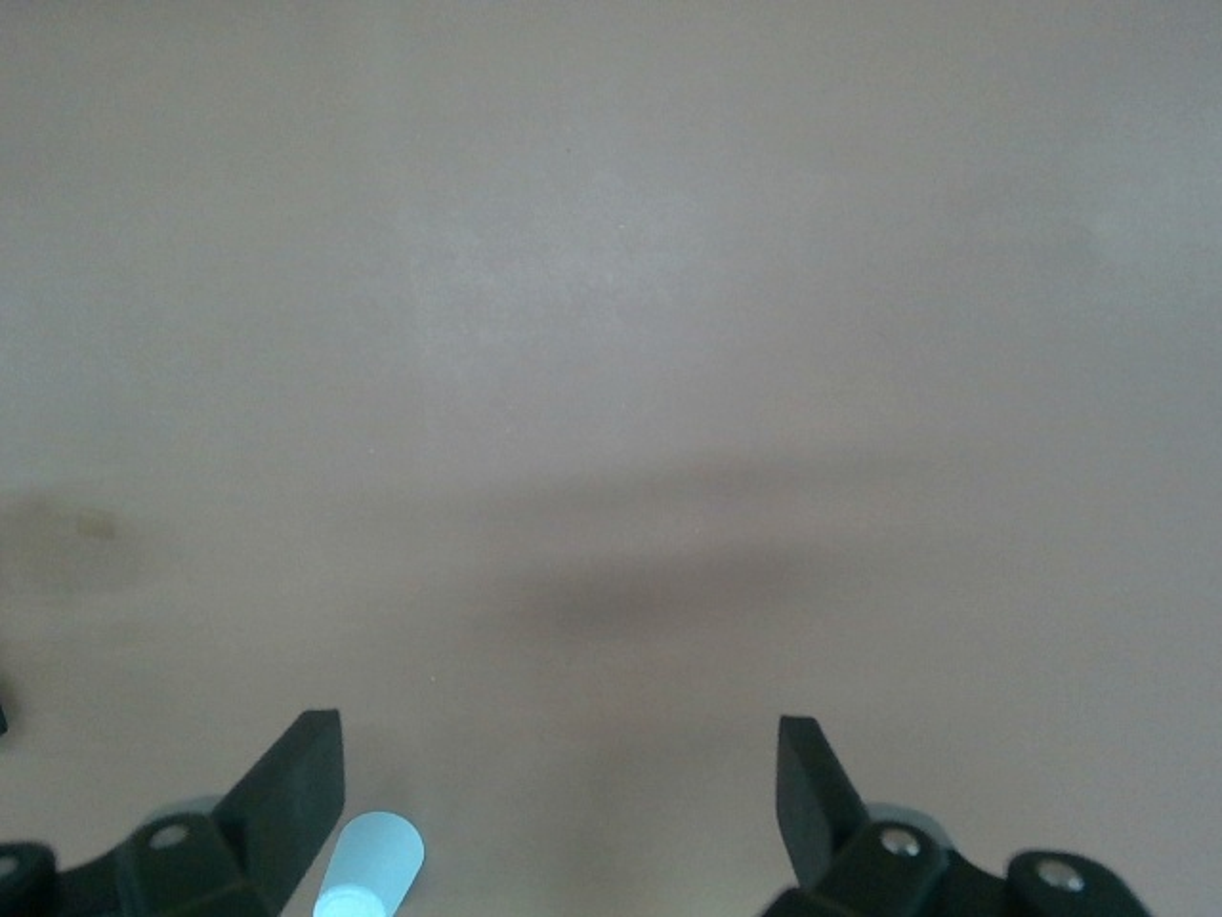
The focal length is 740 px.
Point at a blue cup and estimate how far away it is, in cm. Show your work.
Location: (365, 864)
Edges: (330, 856), (411, 886)
Apparent size = √((411 - 330)² + (886 - 856)²) = 86 px
Real size ≈ 7.0 cm
Depth = focal length × real size / apparent size = 740 × 7.0 / 86 = 60.2 cm
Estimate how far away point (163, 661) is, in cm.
61.8
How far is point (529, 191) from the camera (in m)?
0.57
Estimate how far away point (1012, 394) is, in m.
0.60
